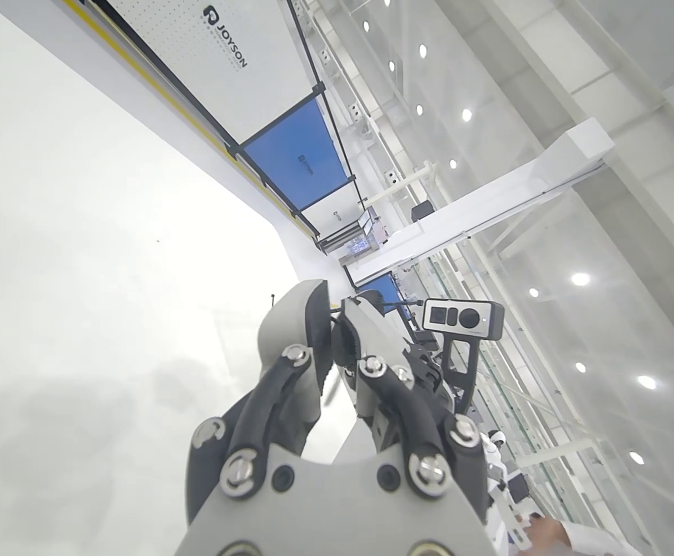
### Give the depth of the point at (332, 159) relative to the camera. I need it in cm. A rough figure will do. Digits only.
282

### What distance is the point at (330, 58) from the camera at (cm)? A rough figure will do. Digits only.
462

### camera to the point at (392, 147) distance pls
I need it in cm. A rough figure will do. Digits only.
501

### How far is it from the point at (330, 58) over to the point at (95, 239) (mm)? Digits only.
5766

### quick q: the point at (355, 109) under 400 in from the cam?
Yes

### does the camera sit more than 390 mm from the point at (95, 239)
No

